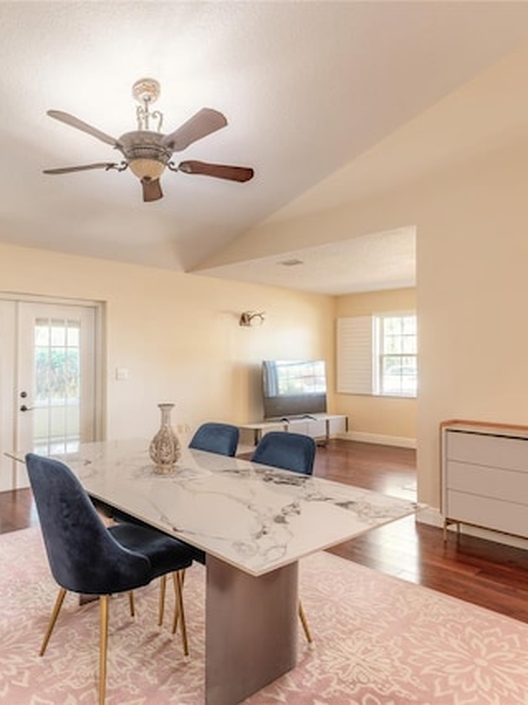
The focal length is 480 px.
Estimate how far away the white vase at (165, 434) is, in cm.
245.7
